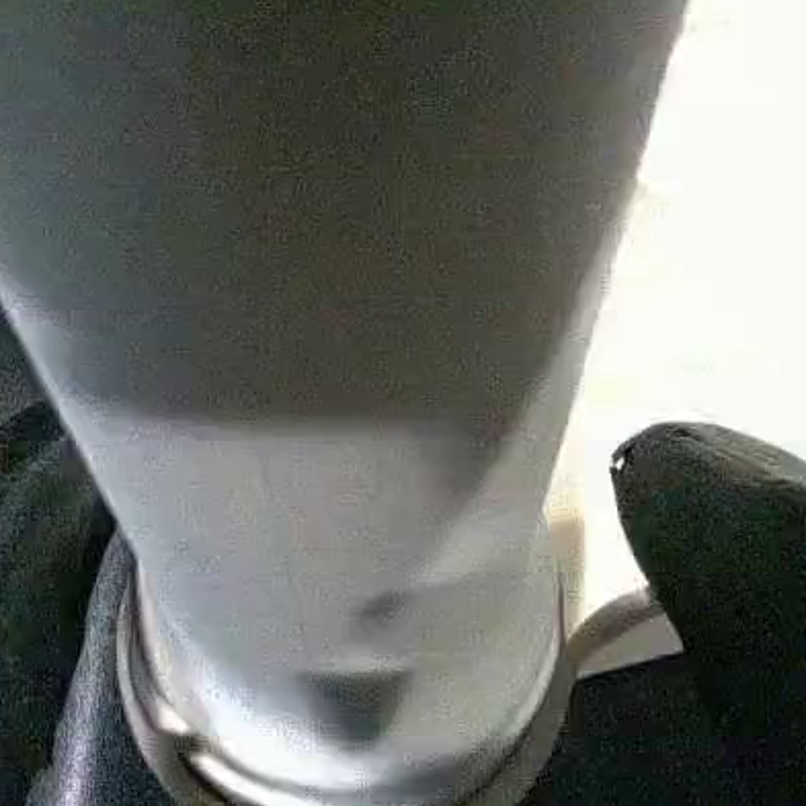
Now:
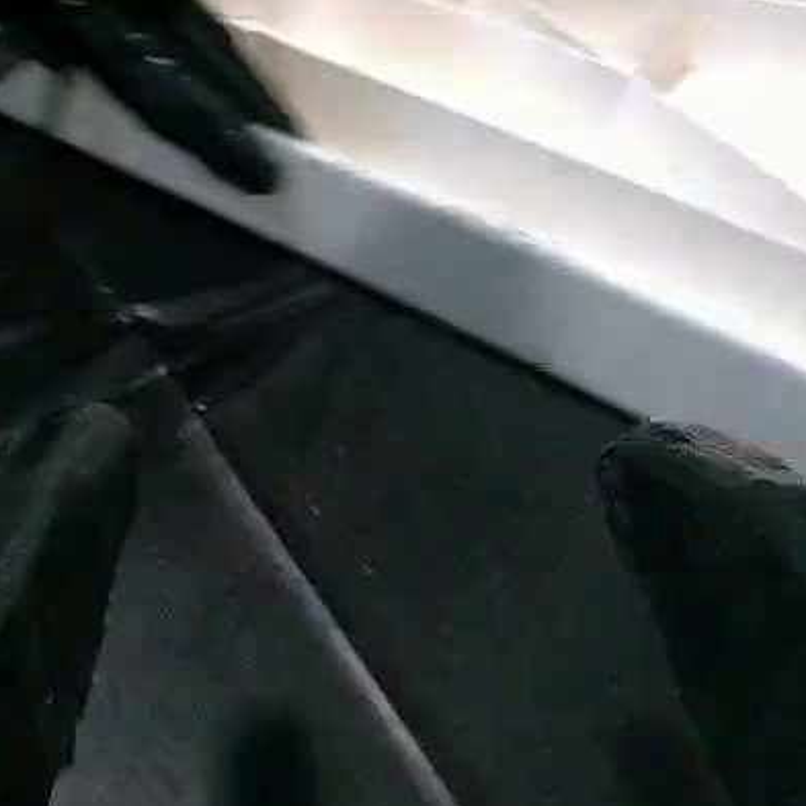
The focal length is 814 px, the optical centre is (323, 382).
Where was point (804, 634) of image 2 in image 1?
on the gripper
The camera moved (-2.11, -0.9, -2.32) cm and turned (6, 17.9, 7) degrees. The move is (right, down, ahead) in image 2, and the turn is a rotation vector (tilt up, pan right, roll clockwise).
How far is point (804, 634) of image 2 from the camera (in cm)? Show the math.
Same point in image 1: it moves with the camera, so can't triangulate
Estimated depth ~ 6.8 cm
